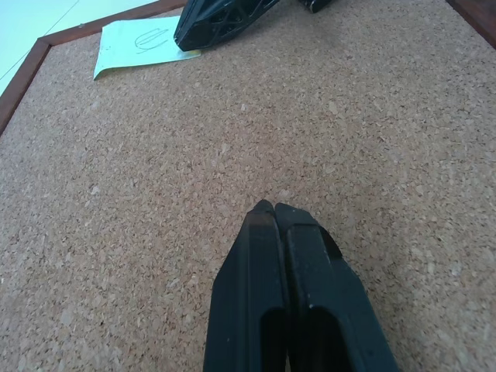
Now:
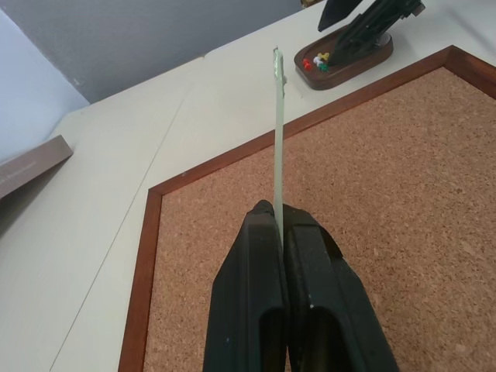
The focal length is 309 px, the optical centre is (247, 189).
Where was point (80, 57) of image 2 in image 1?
out of view
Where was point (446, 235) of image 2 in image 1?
[317, 96]
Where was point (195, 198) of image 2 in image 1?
[85, 49]
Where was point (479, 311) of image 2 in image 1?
[317, 164]
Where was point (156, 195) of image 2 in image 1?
[44, 44]
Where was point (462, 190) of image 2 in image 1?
[352, 58]
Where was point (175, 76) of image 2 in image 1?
out of view
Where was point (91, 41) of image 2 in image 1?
out of view
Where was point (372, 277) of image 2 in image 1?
[229, 129]
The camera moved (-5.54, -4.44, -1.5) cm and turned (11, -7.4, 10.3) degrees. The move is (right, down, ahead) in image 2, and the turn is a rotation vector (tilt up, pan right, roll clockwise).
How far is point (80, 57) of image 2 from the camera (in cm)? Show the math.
Same point in image 1: out of view, so can't triangulate
Depth by eye ~ 70.7 cm
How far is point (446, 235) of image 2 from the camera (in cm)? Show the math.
Same point in image 1: (317, 96)
Lens distortion: small
Without the rotation = (317, 96) rotated by (-11, 7.4, -10.3) degrees = (344, 141)
Parallax in x = 344 - 446 = -102 px
Pixels from centre = 344 - 247 = 97 px
Depth = (focal length * move right - pixels from centre * move ahead) / parallax = (309 * (-5.54) - 97 * (-1.5)) / (-102) = (-1711.86 - (-145.5)) / (-102) = -1566.36 / (-102) = 15.4 cm
